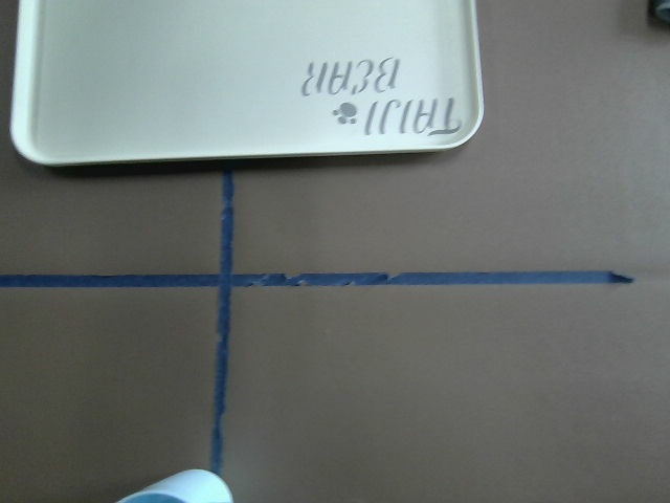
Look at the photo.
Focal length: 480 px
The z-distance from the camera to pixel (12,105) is 39.9 cm.
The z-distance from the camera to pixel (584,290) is 38.3 cm.
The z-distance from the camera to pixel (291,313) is 38.0 cm.
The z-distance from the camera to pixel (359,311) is 38.0 cm.
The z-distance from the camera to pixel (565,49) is 41.3 cm.
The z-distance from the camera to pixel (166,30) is 41.5 cm.
